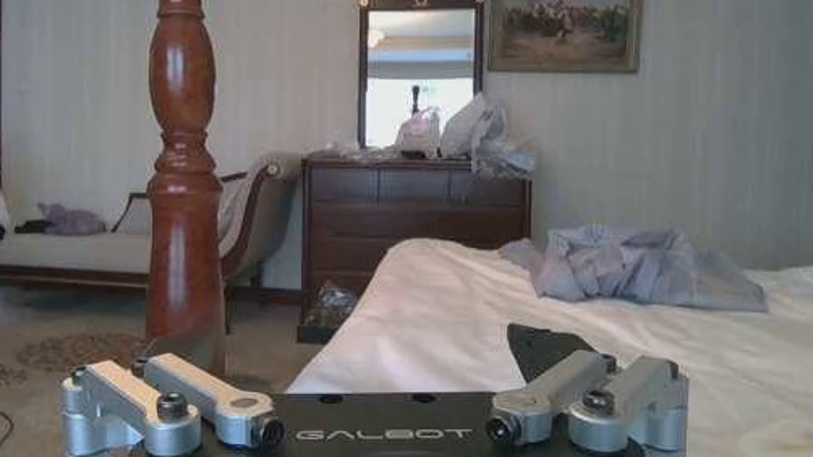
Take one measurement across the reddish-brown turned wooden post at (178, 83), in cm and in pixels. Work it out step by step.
Real span ≈ 7.6 cm
Edges: (149, 83), (214, 83)
Span in pixels = 214 − 149 = 65 px
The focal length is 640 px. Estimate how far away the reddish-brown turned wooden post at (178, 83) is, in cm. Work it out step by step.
Depth = focal length × real span ÷ span in pixels = 640 × 7.6 ÷ 65 = 74.8 cm
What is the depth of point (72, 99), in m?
4.079
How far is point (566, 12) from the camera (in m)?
3.543
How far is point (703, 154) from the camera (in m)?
3.445
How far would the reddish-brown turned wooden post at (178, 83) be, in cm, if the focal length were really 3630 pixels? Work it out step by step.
Depth = focal length × real span ÷ span in pixels = 3630 × 7.6 ÷ 65 = 424.4 cm
